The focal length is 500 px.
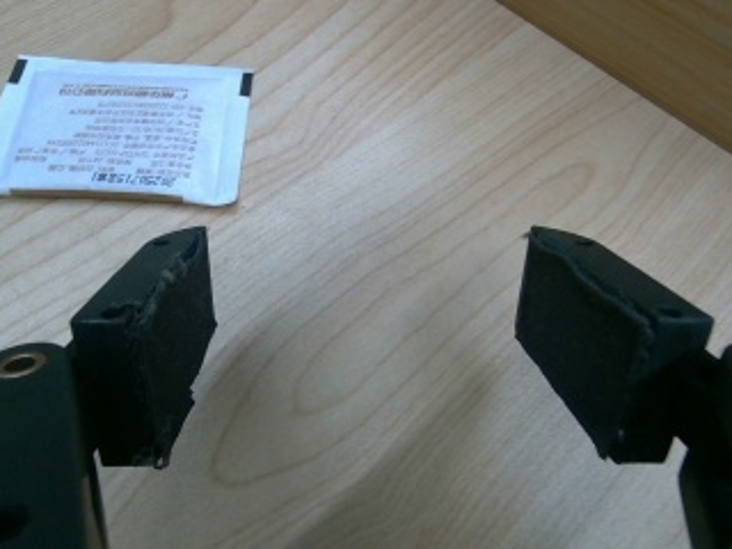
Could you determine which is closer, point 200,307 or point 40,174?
point 200,307

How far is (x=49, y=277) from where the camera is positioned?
11.4 centimetres

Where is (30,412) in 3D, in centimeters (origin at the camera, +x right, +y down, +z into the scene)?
(-3.9, 1.6, 5.5)

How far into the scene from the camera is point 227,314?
0.376 ft

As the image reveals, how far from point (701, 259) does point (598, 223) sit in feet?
0.089

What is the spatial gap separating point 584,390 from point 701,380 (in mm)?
16

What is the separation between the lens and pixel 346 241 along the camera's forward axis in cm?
12.6

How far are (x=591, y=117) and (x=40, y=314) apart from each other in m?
0.158

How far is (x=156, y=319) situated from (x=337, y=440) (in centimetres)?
5.2

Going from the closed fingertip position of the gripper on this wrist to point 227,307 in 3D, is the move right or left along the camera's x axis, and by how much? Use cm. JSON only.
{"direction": "left", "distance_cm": 3.5}

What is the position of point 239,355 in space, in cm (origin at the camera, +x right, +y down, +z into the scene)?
(-2.9, 1.8, 11.1)

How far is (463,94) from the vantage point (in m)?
0.150

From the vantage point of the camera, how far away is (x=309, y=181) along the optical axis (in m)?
0.132

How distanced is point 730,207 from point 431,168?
83mm

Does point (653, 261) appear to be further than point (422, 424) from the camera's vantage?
Yes

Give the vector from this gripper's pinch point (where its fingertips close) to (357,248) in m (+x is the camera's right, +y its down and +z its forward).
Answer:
(-0.005, -0.009, 0.013)

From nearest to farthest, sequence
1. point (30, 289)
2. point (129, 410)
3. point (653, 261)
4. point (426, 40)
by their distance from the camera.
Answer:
1. point (129, 410)
2. point (30, 289)
3. point (653, 261)
4. point (426, 40)

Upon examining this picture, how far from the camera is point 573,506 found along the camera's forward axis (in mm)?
105

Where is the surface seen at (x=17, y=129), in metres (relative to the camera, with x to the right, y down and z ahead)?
(-0.096, -0.040, 0.130)

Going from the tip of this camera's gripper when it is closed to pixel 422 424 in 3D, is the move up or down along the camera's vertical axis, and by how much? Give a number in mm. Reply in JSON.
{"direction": "down", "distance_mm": 30}

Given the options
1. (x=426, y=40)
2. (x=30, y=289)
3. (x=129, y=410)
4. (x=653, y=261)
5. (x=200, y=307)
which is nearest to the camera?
(x=129, y=410)

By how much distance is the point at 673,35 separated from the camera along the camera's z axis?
0.140 metres

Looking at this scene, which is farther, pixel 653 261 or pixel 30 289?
pixel 653 261

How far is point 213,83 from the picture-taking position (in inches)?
5.62

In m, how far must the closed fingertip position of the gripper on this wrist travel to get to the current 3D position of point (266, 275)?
0.028

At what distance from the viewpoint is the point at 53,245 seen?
117 mm
